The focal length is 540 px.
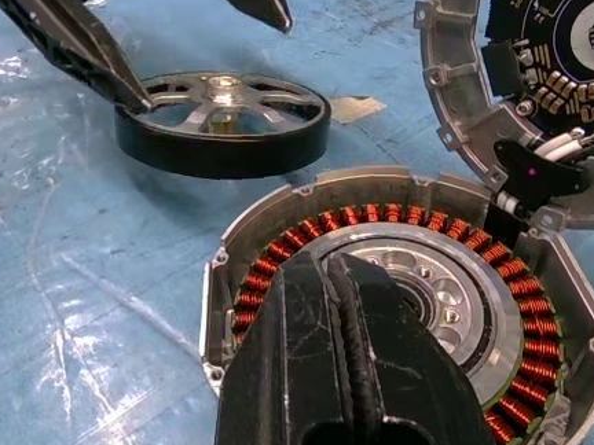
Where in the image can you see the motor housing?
(413,300)

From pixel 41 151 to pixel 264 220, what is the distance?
5.41 inches

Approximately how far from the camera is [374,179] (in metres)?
0.16

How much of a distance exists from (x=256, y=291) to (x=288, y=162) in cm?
6.1

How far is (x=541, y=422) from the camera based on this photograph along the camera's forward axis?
0.12 metres

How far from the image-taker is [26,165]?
23.0 cm

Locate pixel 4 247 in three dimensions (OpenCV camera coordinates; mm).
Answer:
(-108, 10, 194)

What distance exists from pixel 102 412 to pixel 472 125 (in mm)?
128

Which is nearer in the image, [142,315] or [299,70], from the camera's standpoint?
[142,315]

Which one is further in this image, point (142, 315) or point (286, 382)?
point (142, 315)

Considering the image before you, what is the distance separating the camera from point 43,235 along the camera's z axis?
19.8 centimetres

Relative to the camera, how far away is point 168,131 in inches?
7.05

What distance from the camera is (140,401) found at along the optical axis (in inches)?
5.88

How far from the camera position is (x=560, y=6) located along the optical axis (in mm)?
128

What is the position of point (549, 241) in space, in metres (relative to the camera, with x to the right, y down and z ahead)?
(0.064, 0.005, 0.143)

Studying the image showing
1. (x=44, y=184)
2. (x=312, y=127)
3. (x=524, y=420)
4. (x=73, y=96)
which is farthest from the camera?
(x=73, y=96)

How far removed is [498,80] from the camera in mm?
144
